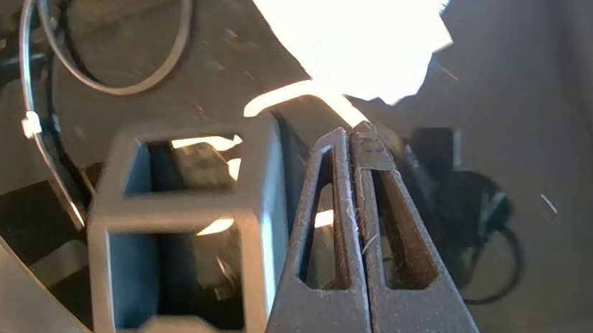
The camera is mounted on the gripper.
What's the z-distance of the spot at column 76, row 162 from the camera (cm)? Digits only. 28.2
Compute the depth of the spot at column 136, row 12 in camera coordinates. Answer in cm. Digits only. 26.7
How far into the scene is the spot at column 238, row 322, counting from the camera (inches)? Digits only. 10.0
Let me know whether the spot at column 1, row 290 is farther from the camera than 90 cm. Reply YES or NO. NO
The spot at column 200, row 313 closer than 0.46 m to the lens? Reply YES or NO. YES
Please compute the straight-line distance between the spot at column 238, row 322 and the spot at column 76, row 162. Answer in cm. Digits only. 13.8
